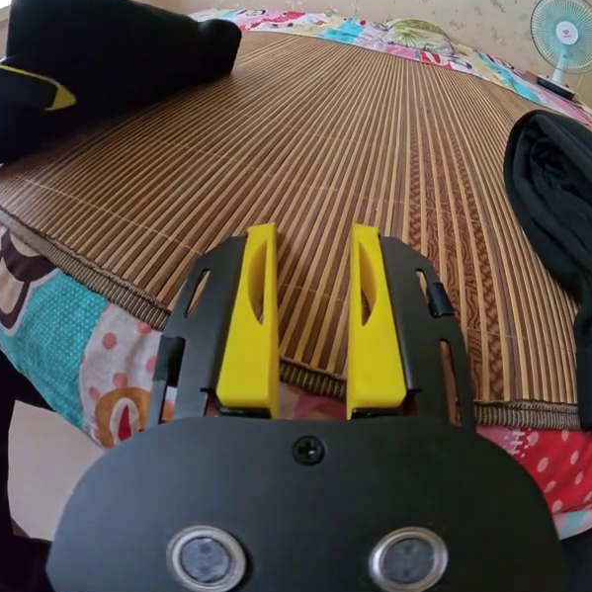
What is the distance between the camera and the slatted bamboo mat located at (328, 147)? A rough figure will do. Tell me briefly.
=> The camera is 25 cm from the slatted bamboo mat located at (328, 147).
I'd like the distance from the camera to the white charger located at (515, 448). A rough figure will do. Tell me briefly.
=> I'd need a view that shows the white charger, and this one doesn't.
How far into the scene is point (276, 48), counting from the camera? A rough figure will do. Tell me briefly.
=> I'd say 49 cm.
